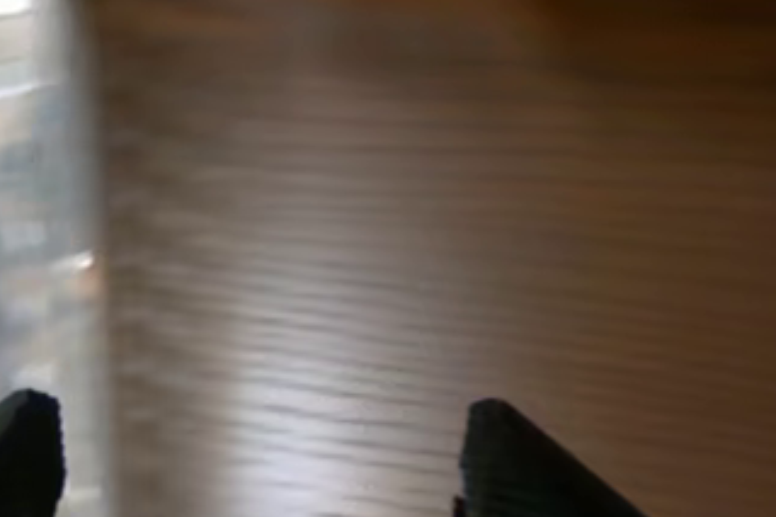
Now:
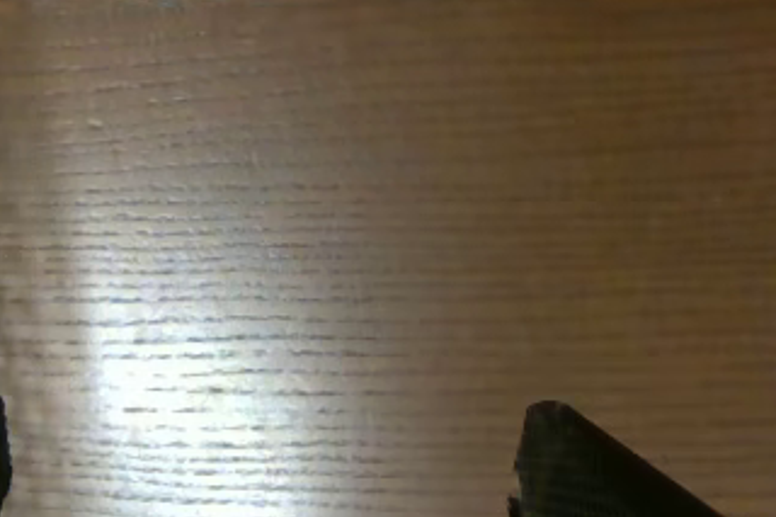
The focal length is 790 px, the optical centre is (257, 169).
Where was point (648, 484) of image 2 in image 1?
on the gripper
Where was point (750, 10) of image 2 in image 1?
out of view
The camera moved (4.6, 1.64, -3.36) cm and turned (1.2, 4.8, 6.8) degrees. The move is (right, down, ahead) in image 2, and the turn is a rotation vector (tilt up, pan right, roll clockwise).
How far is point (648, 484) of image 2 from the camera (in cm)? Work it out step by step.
In image 1: it moves with the camera, so can't triangulate
Estimated depth ≈ 7.4 cm
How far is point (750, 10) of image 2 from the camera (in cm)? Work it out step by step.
In image 1: out of view, so can't triangulate
Estimated depth ≈ 17.9 cm
